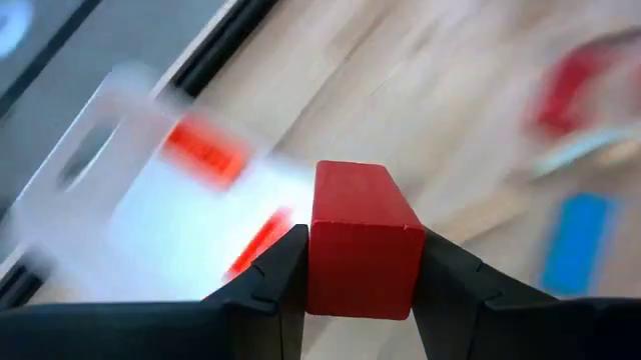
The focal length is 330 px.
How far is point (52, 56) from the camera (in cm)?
139.2
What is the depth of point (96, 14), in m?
1.417
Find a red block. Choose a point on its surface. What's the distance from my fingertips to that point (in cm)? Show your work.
Where the fingertips would meet: at (353, 239), depth ≈ 11.0 cm
Red block: at (368, 230), depth ≈ 8.0 cm
Ahead = object depth - fingertip depth = 8.0 - 11.0 = -3.0 cm
Right of the fingertips ≈ 0.1 cm
Down from the fingertips ≈ -0.7 cm
Distance = √(ahead² + right² + down²) = √((-3.0)² + 0.1² + (-0.7)²) = 3.1 cm
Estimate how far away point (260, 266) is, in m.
0.074
